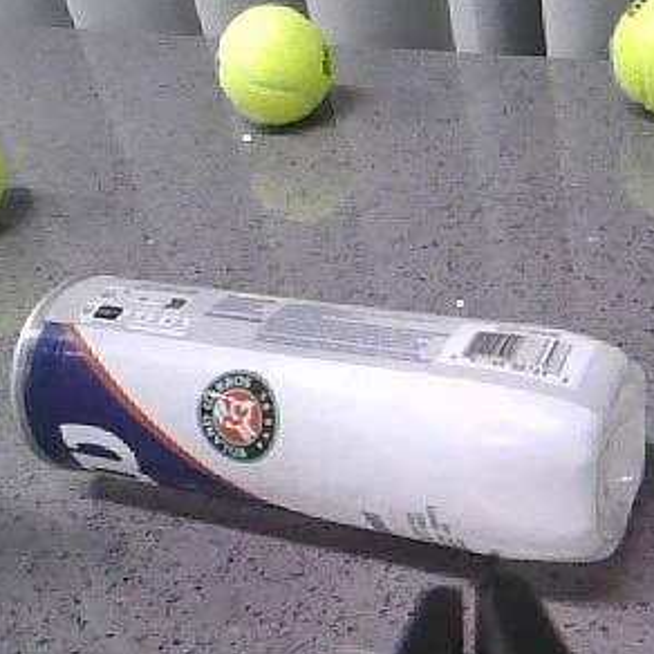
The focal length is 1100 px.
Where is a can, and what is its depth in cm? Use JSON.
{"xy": [487, 437], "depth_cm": 31.2}
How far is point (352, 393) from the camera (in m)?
0.327
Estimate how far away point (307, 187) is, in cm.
59.6
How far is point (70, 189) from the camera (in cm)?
63.2
